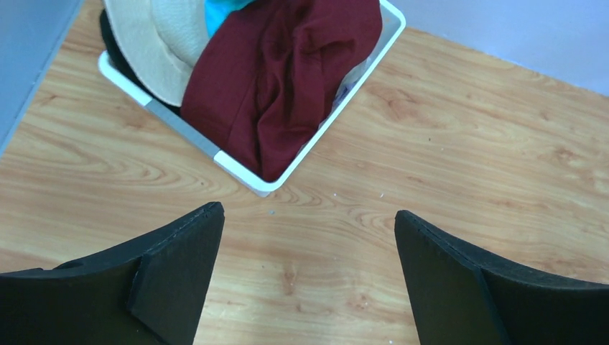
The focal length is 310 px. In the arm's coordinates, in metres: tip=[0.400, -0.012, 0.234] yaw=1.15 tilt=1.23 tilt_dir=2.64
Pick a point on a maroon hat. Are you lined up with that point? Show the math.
Maroon hat: at (286, 46)
Where the gripper would land, going straight down: (266, 256)
Offset right in the image ≈ -0.007 m (as if seen from straight overhead; perspective puts the point's pixel right of the landing spot)
Offset up in the image ≈ 0.174 m
Image right, in the arm's axes = (cos(yaw), sin(yaw)) = (cos(1.15), sin(1.15)) = (0.408, 0.913)
Image up, in the arm's axes = (-sin(yaw), cos(yaw)) = (-0.913, 0.408)
Move = offset right × image right + offset up × image up = -0.007 × (0.408, 0.913) + 0.174 × (-0.913, 0.408) = (-0.162, 0.065) m
Goal = tip + move = (0.400, -0.012) + (-0.162, 0.065) = (0.238, 0.053) m
Length of the move = √((-0.162)² + 0.065²) = 0.175 m
Lined up (within 0.02 m)? 0.175 ≥ 0.02, so no
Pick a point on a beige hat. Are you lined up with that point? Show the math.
Beige hat: at (159, 29)
Where the gripper would land, going straight down: (266, 256)
Offset right in the image ≈ -0.128 m
Offset up in the image ≈ 0.200 m
Image right, in the arm's axes = (cos(yaw), sin(yaw)) = (cos(1.15), sin(1.15)) = (0.408, 0.913)
Image up, in the arm's axes = (-sin(yaw), cos(yaw)) = (-0.913, 0.408)
Move = offset right × image right + offset up × image up = -0.128 × (0.408, 0.913) + 0.200 × (-0.913, 0.408) = (-0.235, -0.035) m
Goal = tip + move = (0.400, -0.012) + (-0.235, -0.035) = (0.165, -0.047) m
Length of the move = √((-0.235)² + (-0.035)²) = 0.238 m
Lined up (within 0.02 m)? 0.238 ≥ 0.02, so no
